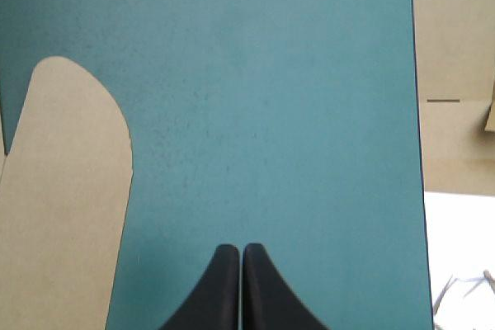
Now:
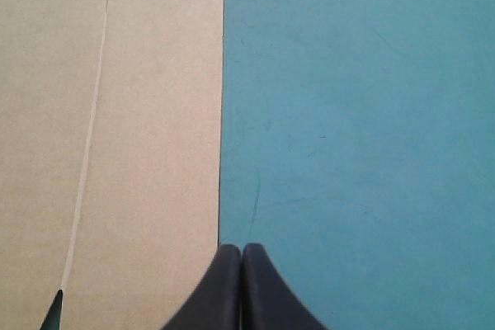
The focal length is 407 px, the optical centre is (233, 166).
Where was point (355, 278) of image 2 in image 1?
out of view
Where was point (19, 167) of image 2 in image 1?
out of view
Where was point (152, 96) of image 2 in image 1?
[27, 326]
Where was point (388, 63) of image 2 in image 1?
hidden
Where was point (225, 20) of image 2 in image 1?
[120, 239]
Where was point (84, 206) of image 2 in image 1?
out of view
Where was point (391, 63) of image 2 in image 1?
hidden
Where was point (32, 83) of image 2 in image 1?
out of view
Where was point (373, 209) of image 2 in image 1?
out of view
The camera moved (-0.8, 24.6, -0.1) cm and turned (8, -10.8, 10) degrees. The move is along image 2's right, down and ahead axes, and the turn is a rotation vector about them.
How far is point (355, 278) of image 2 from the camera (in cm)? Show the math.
Match in image 1: out of view, so can't triangulate
Estimated depth ≈ 27.2 cm
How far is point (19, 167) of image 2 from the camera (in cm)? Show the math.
Match in image 1: out of view, so can't triangulate
Estimated depth ≈ 29.8 cm
